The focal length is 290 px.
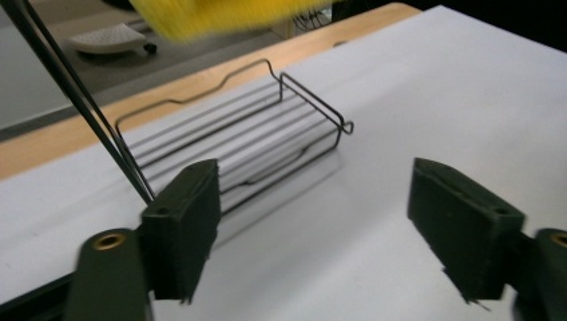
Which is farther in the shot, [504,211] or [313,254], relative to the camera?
[313,254]

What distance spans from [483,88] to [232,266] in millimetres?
421

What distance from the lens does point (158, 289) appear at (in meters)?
0.072

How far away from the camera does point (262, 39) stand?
1755 millimetres

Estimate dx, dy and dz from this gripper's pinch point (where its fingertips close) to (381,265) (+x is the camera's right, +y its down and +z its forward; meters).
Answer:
(0.074, 0.082, 0.134)

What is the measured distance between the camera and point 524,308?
0.062 m

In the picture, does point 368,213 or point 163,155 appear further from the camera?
point 163,155

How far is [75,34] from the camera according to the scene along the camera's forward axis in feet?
3.683

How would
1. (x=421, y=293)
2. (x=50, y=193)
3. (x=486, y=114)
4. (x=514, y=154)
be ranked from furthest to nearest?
(x=486, y=114), (x=514, y=154), (x=50, y=193), (x=421, y=293)

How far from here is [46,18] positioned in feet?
3.415

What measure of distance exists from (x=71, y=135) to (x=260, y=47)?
4.805 feet

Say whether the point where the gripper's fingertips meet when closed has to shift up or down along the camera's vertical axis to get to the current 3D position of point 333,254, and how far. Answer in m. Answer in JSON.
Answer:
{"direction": "down", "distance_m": 0.075}

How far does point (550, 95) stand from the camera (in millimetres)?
405

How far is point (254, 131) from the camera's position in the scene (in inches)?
14.00

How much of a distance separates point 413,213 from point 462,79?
0.429 metres

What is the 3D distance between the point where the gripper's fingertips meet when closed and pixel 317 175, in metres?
0.200

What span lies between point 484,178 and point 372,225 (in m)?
0.143

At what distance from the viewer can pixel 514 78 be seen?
43.4 cm

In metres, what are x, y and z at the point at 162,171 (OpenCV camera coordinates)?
(-0.132, 0.012, 0.314)

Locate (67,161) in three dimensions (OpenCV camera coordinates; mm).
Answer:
(-243, 0, 323)

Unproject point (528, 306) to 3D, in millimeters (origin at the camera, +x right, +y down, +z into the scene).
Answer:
(52, 31, 61)

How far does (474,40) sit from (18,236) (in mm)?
691

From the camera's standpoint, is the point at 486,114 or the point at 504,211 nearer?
the point at 504,211

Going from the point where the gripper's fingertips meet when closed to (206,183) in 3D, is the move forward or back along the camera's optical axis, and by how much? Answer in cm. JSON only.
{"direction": "back", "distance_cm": 3.0}

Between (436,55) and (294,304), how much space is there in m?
0.453

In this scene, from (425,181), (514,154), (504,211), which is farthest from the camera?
(514,154)

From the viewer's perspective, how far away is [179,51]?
5.439 ft
